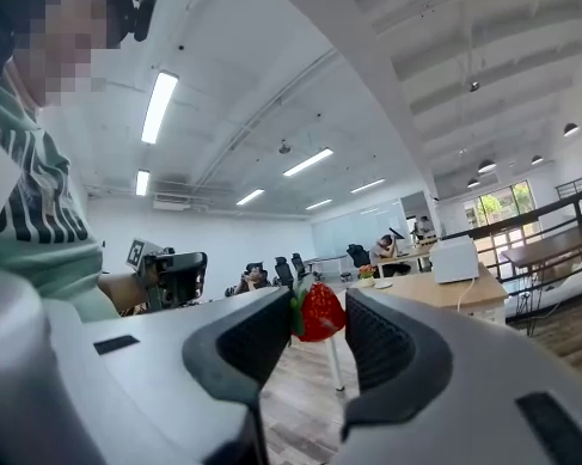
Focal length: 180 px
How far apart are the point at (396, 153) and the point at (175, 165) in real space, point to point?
approximately 629 centimetres
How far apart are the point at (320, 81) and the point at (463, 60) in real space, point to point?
approximately 262 centimetres
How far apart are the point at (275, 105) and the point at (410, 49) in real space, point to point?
approximately 228 centimetres
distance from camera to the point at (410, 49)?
approximately 140 centimetres
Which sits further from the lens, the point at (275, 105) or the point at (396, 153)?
the point at (396, 153)
